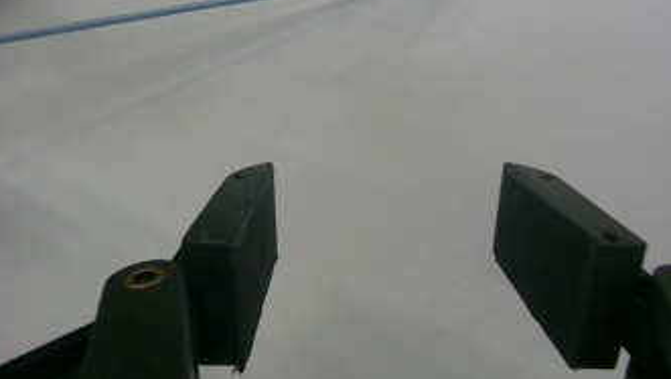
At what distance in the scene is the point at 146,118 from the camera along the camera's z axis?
23.9cm

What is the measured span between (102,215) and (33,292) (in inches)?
1.71

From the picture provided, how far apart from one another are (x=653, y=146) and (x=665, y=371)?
16.2 cm

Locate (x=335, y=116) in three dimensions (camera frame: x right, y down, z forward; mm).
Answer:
(0, -37, 220)

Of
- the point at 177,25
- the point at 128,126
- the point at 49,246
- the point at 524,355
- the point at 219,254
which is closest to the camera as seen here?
the point at 219,254

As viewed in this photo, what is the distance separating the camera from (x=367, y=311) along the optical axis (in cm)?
17.5

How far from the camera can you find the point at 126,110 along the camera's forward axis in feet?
0.799

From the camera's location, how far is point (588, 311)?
71 millimetres

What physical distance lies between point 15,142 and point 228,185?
0.717 feet

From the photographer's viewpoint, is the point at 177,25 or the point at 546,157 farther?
the point at 177,25

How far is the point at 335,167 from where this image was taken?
0.679 ft

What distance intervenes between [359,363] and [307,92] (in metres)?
0.135

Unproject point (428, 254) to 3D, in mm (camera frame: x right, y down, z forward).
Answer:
(39, 27, 182)

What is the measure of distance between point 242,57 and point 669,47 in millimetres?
220

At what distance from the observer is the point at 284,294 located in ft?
0.603

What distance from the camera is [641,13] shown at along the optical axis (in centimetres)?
22.0

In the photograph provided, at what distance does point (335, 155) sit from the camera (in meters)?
0.210

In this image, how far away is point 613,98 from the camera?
200 mm

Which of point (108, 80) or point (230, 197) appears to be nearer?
point (230, 197)

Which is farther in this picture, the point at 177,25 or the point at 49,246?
the point at 177,25

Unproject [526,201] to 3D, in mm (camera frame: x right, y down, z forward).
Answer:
(39, 2, 88)

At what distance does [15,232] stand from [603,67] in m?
0.298

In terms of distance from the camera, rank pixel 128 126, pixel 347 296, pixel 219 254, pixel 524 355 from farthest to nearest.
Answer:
pixel 128 126 → pixel 347 296 → pixel 524 355 → pixel 219 254
